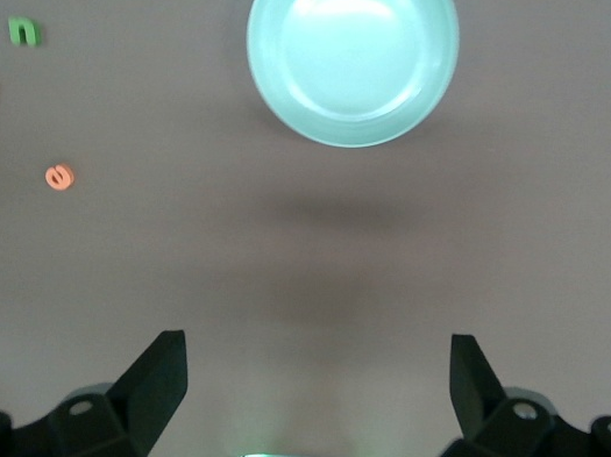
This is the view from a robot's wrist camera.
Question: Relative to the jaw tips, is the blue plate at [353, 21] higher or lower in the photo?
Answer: Higher

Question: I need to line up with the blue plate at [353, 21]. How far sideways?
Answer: Right by 0.015 meters

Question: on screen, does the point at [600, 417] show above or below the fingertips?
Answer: Below

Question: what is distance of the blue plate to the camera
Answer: 0.443 meters

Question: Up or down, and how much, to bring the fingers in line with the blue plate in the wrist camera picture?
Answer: Up by 0.182 meters

